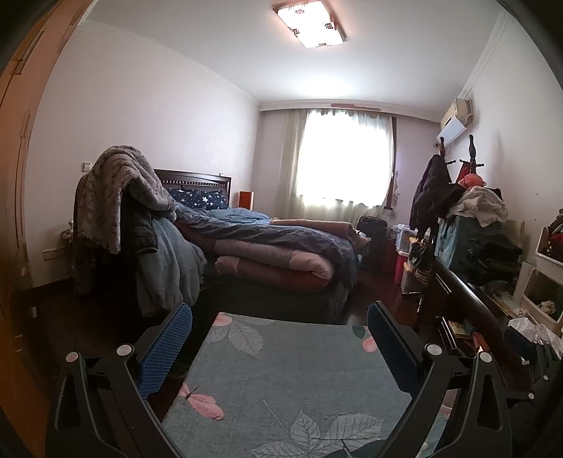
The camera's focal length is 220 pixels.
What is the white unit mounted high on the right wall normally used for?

It looks like an air conditioner, which is normally used to cool or heat a room.

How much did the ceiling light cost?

The photo can't tell us what the ceiling light cost.

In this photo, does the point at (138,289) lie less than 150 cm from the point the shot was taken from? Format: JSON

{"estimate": true}

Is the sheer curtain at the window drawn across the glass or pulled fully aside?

The sheer curtain is drawn across the glass, with bright light coming through it.

